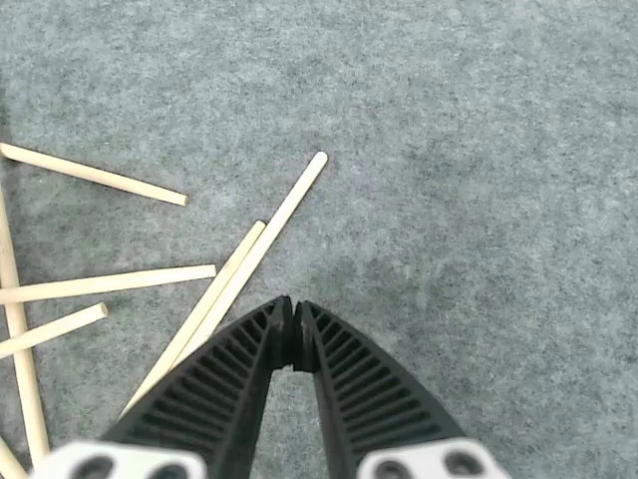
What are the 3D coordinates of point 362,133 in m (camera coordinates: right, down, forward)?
(0.021, -0.045, 0.202)

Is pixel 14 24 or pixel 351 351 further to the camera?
pixel 14 24

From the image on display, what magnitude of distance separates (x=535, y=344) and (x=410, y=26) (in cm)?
15.6

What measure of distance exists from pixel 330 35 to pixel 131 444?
19.8 centimetres

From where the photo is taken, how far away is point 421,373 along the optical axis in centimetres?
16.7

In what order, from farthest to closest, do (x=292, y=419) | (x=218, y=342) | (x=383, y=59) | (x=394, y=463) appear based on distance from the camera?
1. (x=383, y=59)
2. (x=292, y=419)
3. (x=218, y=342)
4. (x=394, y=463)

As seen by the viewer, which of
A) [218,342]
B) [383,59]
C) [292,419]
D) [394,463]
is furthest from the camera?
[383,59]

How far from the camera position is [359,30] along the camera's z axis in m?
0.221

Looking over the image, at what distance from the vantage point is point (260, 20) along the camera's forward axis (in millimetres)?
224

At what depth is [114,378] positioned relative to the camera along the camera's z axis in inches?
6.59

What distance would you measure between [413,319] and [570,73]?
0.141 metres

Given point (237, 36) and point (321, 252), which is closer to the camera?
point (321, 252)

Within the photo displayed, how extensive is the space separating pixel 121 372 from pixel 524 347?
150 mm

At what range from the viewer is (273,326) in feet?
0.380

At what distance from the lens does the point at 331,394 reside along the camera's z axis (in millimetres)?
93

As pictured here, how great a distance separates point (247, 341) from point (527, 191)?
140 mm

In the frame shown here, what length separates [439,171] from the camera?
195 millimetres

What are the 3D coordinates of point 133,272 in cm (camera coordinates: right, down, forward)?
(-7.1, 1.5, 17.9)

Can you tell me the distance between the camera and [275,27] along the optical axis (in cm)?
22.2

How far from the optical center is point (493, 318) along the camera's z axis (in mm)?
173

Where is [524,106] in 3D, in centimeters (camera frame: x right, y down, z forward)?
(9.5, -5.8, 20.6)

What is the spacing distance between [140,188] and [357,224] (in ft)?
0.302

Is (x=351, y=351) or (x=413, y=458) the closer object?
(x=413, y=458)
